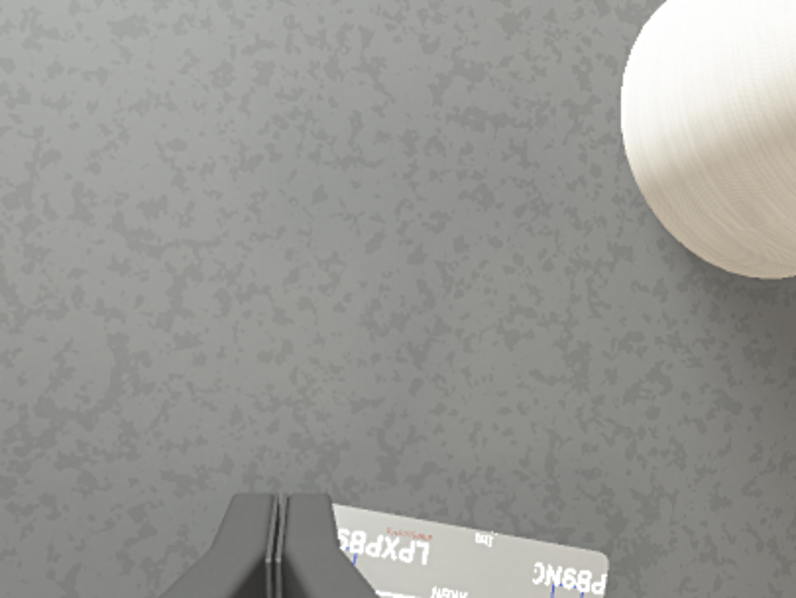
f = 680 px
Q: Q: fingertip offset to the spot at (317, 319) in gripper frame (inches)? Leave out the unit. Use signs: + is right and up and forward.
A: [+0.3, +1.6, +1.1]
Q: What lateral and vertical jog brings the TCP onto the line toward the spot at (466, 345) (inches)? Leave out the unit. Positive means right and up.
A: [+1.9, +1.3]
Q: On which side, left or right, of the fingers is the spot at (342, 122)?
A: right
